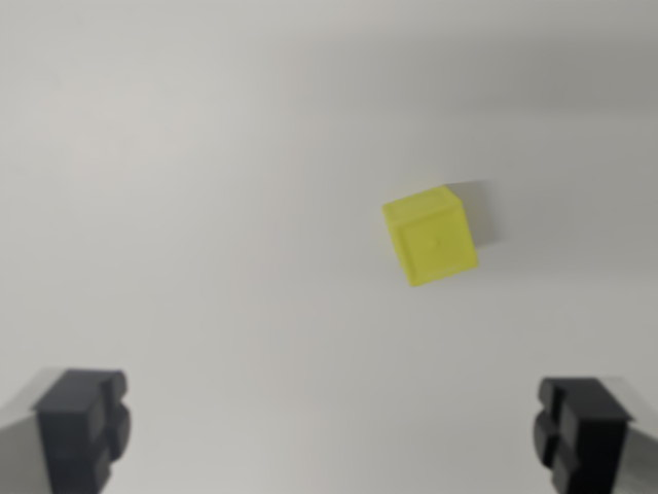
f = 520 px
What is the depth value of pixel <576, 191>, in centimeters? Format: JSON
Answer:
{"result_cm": 42.6}
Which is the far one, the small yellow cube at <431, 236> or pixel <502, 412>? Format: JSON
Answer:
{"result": "pixel <502, 412>"}
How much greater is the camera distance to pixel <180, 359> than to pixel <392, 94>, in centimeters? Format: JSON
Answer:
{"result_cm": 7.2}
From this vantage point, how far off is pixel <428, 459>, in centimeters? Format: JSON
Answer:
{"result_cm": 51.0}
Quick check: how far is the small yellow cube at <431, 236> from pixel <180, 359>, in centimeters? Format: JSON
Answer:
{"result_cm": 25.4}
